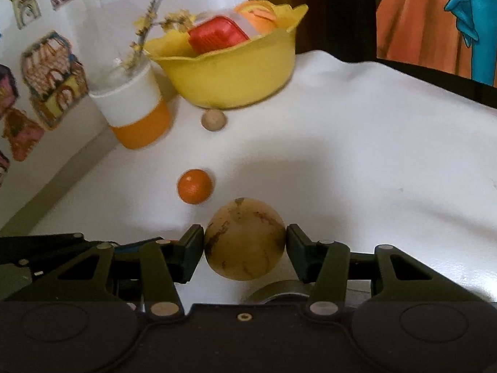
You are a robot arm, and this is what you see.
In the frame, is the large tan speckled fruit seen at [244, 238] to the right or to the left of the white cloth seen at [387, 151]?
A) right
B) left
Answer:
B) left
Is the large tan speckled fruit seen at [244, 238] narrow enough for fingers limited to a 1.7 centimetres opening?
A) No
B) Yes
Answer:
A) No
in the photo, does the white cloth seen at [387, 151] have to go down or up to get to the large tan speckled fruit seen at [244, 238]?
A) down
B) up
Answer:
A) down
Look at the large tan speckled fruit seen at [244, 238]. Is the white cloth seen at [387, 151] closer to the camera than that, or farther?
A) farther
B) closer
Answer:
A) farther
